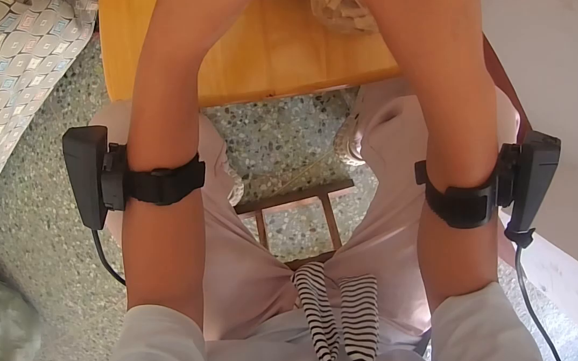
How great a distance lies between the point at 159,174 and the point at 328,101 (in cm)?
62.8

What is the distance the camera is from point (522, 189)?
187 millimetres

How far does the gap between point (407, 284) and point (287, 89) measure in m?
0.260

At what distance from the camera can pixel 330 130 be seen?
2.608ft

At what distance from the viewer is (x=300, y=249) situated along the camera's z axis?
35.09 inches

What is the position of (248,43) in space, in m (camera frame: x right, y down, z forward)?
(-0.043, -0.145, 0.328)

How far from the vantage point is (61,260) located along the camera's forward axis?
914 mm

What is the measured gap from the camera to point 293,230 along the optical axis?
0.872 m

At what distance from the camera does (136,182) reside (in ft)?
0.668

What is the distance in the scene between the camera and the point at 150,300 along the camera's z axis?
24.6 cm

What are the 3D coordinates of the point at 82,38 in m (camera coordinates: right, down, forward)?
(-0.487, -0.312, 0.610)

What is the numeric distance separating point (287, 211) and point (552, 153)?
2.340 ft

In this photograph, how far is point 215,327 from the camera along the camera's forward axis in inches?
14.36

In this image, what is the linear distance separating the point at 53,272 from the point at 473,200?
4.124 ft

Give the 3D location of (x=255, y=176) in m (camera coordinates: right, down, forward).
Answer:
(-0.083, -0.009, 0.825)

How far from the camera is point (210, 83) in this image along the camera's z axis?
0.340m
